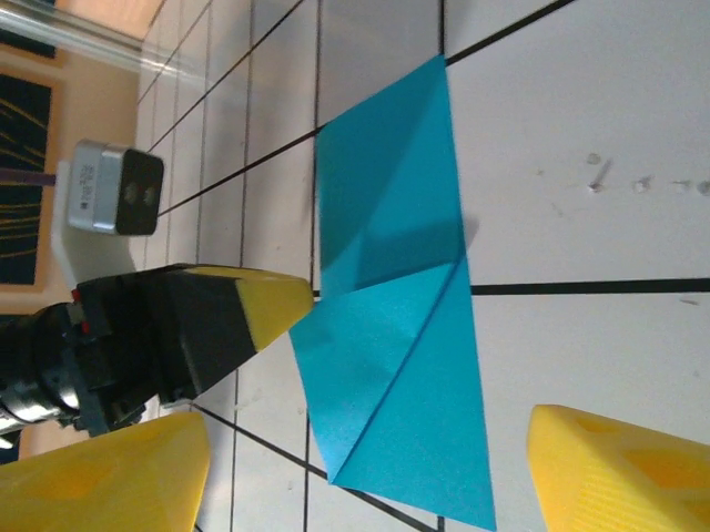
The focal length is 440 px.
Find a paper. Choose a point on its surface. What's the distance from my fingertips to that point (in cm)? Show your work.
Where the fingertips would meet: at (364, 432), depth ≈ 9.3 cm
Paper: at (388, 360), depth ≈ 20.5 cm
Forward = object depth − fingertip depth = 20.5 − 9.3 = 11.2 cm
Right of the fingertips ≈ 1.4 cm
Down from the fingertips ≈ 0.8 cm
Straight-line distance = √(forward² + right² + down²) = √(11.2² + 1.4² + 0.8²) = 11.3 cm
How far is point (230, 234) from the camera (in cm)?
36.3
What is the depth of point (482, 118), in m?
0.175
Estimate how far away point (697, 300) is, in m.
0.117
